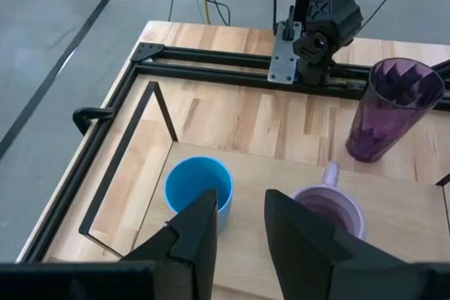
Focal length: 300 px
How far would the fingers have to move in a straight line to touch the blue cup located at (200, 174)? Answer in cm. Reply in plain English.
Looks like 27.5 cm.

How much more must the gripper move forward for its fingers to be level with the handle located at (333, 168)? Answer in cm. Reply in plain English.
About 22.3 cm, forward only.

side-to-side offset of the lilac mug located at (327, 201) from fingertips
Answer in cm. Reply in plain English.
Maybe 11.8 cm to the right.

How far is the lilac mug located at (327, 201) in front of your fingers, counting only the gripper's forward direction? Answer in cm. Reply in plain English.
20.3 cm from the fingertips.

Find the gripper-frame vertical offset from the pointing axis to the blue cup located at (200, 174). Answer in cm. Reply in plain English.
The gripper should go 10.5 cm down.

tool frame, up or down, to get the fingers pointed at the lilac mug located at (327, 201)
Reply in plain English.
The gripper should go down.

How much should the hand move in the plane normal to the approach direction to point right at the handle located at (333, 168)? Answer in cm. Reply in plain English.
Go 12.8 cm to the right and 8.4 cm down.

